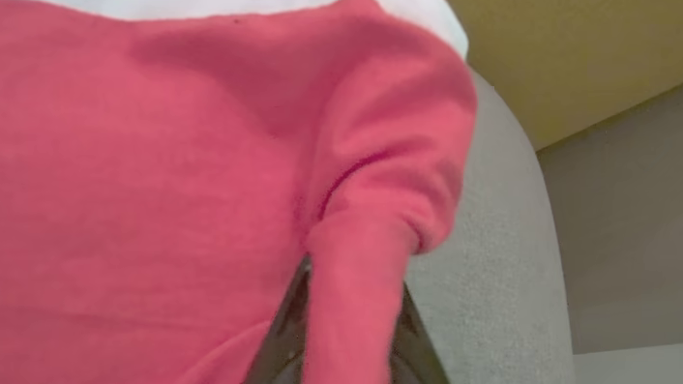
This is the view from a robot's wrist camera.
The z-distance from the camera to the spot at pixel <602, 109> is 19 inches.
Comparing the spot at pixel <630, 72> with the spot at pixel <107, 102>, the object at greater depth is the spot at pixel <630, 72>.
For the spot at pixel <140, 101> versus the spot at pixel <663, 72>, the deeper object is the spot at pixel <663, 72>.
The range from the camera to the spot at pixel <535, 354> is 10 inches.
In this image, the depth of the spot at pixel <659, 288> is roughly 17 inches.
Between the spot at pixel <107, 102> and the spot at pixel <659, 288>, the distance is 19 inches.
